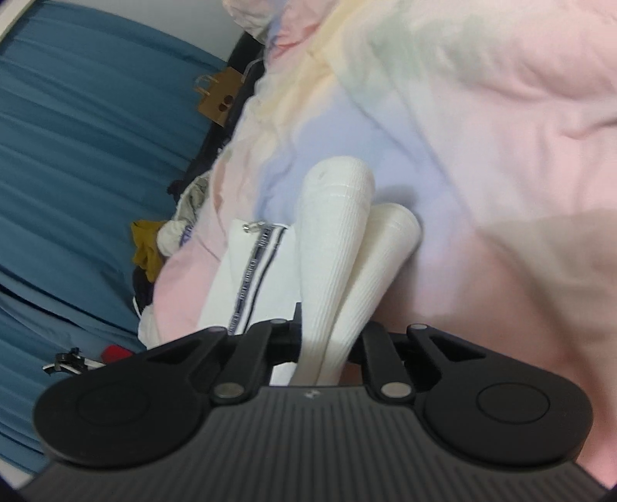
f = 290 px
Measure how far the point at 172,310 and the point at 192,19 are from each other. In centimetres, please. A rough figure will do.
179

How far does the camera sit from the point at 351,105? In centimetres, please. A rough figure will do.
27

dist the point at 225,44 to the point at 163,229? In centimetres, please. A rough figure will do.
132

From the camera's point of view, how much farther is the point at 225,44 than the point at 374,134? In centimetres, please. A rough figure will do.
123

Find the distance between the point at 297,16 and the camera. In centimetres, please. A rough figure will do.
48

Say whether the point at 172,310 is located less than 25 centimetres from the camera that shot this. Return a boolean.
false

What's the depth of the point at 192,19 in this frame? In centimetres, please. A rough figure will do.
125

Tell me if the point at 163,229 is beyond 60 centimetres from the camera. Return a boolean.
true

